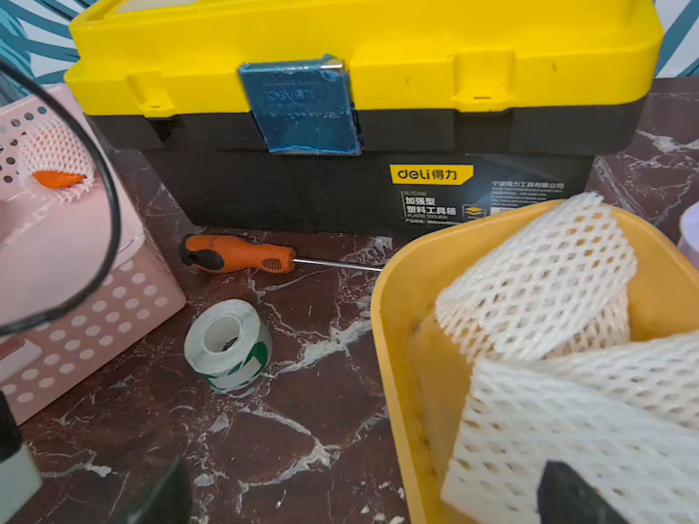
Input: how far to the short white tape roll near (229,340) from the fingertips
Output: 22.2 centimeters, roughly.
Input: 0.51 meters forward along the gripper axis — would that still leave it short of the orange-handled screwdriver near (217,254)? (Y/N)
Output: N
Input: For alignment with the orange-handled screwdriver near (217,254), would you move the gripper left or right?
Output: Left, I think.
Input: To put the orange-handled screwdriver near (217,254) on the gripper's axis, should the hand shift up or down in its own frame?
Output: It's down.
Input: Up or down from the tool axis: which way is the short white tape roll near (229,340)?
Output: It's down.
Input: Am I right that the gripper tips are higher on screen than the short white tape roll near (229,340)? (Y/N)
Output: N.
